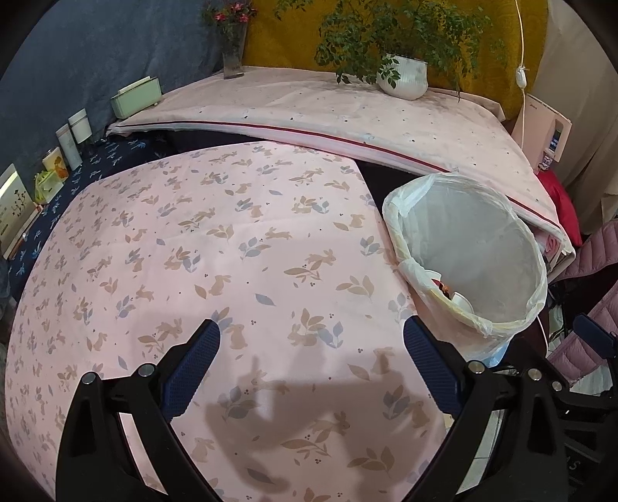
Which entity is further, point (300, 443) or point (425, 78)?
point (425, 78)

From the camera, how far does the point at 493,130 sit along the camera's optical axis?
494 millimetres

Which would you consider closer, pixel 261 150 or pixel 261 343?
pixel 261 343

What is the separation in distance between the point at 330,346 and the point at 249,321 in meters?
0.07

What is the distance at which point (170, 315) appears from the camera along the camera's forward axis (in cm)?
19.6

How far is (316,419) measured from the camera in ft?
0.48

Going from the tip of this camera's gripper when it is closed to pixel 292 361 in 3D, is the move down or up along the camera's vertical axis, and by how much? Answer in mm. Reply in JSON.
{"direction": "down", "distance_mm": 54}

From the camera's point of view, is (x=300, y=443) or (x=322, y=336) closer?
(x=300, y=443)

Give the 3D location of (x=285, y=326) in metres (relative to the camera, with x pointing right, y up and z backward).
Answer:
(-0.021, -0.065, -0.194)

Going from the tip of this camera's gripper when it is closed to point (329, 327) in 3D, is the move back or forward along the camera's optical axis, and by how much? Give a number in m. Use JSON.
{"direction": "forward", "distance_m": 0.063}

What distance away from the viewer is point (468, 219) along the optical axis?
34.0 cm

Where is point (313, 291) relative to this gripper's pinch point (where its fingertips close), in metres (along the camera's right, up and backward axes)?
(0.004, -0.003, -0.085)

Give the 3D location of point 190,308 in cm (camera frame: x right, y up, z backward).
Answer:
(-11.4, -5.5, -20.3)

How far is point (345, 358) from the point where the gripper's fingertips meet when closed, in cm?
7.4

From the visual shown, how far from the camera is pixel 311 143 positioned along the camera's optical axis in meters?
0.38

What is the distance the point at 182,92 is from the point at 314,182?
85.0 centimetres

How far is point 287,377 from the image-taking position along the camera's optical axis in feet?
0.55

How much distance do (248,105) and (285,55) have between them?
26.78 inches

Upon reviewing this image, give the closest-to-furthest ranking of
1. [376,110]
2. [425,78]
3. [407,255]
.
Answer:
[407,255] < [376,110] < [425,78]

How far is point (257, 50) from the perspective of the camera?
0.83 m

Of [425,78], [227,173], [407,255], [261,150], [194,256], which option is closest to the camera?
[407,255]

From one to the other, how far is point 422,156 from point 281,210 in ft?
0.78

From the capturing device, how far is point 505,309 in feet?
0.86

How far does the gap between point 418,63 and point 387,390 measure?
75.9 cm

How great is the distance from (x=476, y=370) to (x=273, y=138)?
0.44 m

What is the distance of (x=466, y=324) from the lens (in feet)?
0.59

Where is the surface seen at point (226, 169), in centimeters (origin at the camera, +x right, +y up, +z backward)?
(-13.4, 13.1, -35.0)
